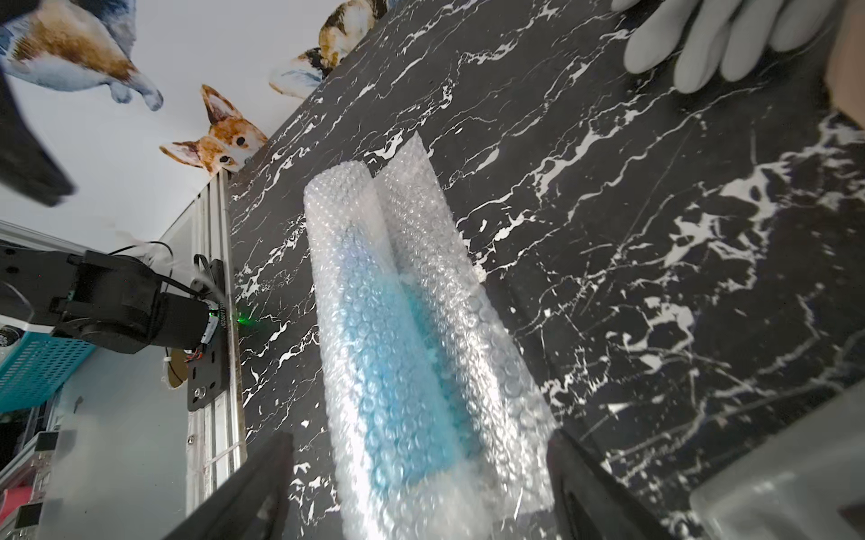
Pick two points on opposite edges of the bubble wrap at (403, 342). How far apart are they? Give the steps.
True span ≈ 13.8 cm
Edges: (321, 354), (504, 329)
Apparent span = √((504 − 321)² + (354 − 329)²) = 185 px
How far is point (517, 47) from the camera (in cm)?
31.2
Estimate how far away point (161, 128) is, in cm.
50.6
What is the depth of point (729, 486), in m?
0.146
